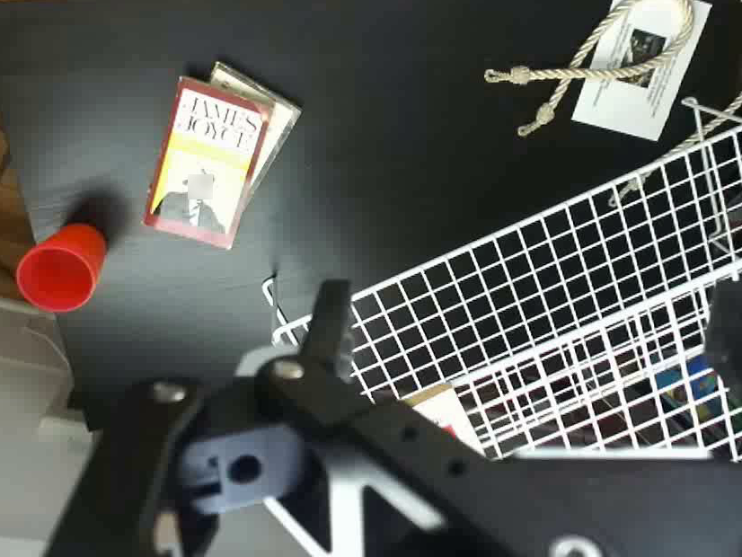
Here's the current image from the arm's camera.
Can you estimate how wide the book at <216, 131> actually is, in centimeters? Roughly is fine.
10 cm wide.
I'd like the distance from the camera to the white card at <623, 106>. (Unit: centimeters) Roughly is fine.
Approximately 84 cm.
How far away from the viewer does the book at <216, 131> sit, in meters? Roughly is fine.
0.75 m, roughly.
